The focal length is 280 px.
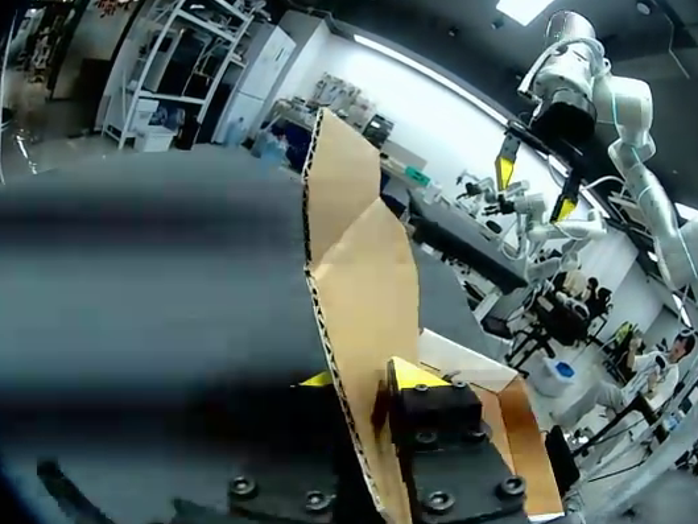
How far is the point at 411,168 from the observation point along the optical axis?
4.225 m

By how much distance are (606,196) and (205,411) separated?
630.4cm

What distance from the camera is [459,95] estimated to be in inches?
157.63

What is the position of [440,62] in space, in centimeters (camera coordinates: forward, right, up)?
(357.7, 142.2, 332.1)

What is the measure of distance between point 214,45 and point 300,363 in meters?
4.042

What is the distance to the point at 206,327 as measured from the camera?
0.621ft

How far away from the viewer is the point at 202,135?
3169mm

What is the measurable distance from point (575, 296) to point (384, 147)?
4401mm

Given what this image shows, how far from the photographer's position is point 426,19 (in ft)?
10.223

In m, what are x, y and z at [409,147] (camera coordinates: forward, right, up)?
(4.485, 1.027, 2.007)

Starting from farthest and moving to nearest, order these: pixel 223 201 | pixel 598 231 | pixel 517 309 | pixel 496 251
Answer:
pixel 517 309 > pixel 496 251 > pixel 598 231 > pixel 223 201

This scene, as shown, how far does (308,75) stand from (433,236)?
4.712 metres

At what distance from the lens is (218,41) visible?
2437 mm

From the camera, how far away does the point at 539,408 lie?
5.339ft

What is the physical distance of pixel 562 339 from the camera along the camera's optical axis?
2.286 metres

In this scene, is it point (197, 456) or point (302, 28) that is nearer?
point (197, 456)

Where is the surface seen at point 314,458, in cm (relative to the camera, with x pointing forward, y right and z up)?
(6.0, -1.0, -5.2)

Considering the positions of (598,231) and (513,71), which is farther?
(513,71)

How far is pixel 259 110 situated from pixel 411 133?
262.8cm

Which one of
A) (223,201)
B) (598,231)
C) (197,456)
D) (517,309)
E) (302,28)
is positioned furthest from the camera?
(302,28)

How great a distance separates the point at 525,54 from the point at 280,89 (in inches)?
153.86

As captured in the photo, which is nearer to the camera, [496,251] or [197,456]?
[197,456]

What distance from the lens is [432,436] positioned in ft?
0.206
